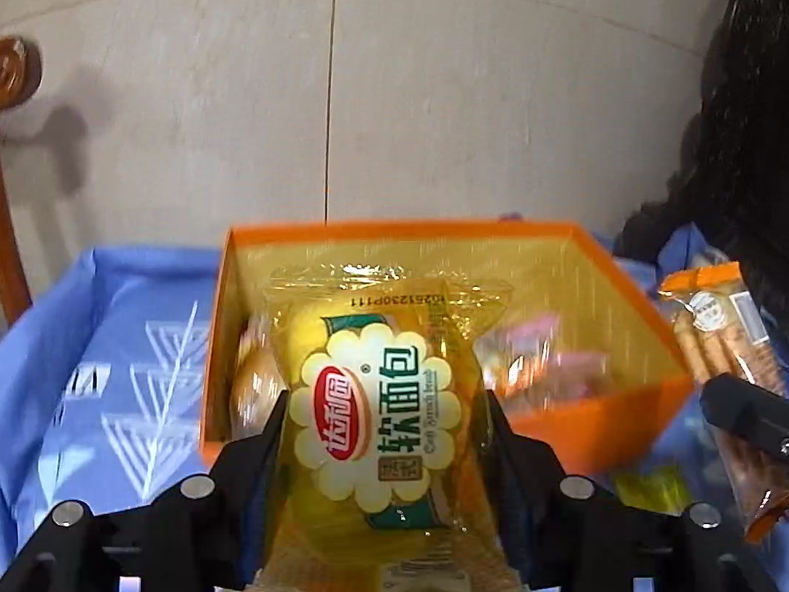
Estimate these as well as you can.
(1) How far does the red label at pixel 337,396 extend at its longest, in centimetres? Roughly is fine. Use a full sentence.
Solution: From one end to the other, the red label at pixel 337,396 is roughly 2 centimetres.
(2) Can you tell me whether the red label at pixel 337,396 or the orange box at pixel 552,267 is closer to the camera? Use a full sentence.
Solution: Comparing how far the red label at pixel 337,396 and the orange box at pixel 552,267 are from the camera, the nearer is the red label.
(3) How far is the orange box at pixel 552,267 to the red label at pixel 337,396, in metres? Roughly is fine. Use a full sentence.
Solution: The direct distance between the orange box at pixel 552,267 and the red label at pixel 337,396 works out to 0.41 metres.
